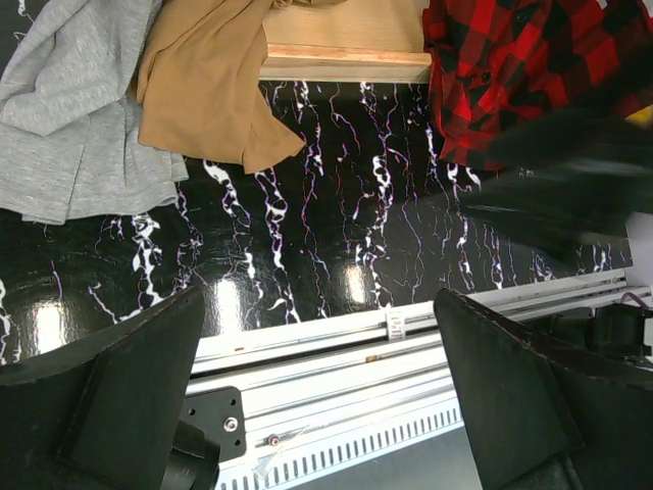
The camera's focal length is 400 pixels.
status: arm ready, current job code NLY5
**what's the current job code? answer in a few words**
it's NLY5

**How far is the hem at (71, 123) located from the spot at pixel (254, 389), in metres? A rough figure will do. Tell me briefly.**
The distance is about 0.32 meters.

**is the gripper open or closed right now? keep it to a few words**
it's open

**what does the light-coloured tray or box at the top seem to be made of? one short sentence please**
it seems to be made of wood.

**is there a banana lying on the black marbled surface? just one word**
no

